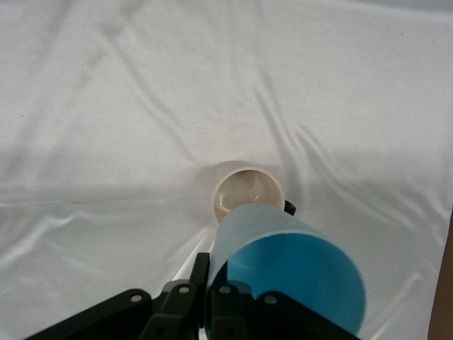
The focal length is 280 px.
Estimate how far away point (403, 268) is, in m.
0.504
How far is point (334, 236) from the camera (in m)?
0.468
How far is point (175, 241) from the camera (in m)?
0.421
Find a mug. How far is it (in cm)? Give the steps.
Location: (248, 193)
Endpoints: (212, 199), (280, 184)
Apparent size = √((280 − 212)² + (199 − 184)²) = 70 px
Actual size ≈ 10.5 cm
Depth = focal length × actual size / apparent size = 280 × 10.5 / 70 = 42.0 cm
